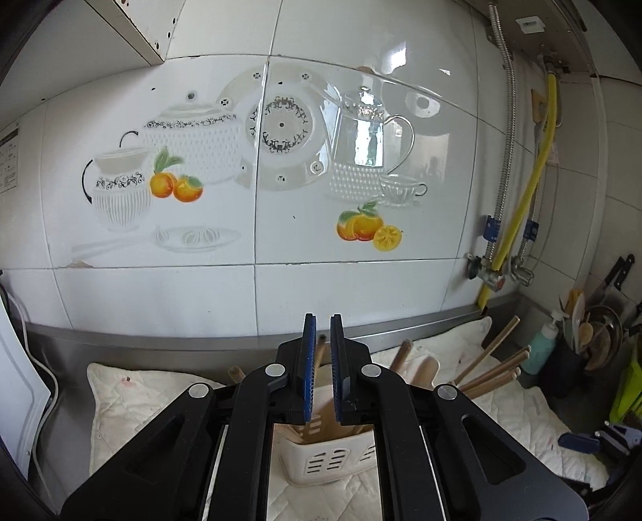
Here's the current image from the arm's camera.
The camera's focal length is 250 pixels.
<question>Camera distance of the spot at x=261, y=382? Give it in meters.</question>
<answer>0.071 m</answer>
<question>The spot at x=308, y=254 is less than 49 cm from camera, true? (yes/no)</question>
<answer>Yes</answer>
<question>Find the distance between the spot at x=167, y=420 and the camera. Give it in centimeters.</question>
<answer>5.0 cm</answer>
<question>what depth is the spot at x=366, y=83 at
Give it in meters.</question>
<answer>0.245 m</answer>
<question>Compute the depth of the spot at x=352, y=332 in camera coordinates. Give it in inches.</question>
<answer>14.4 in</answer>
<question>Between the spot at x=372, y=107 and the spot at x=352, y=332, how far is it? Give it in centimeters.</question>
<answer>31.7 cm</answer>
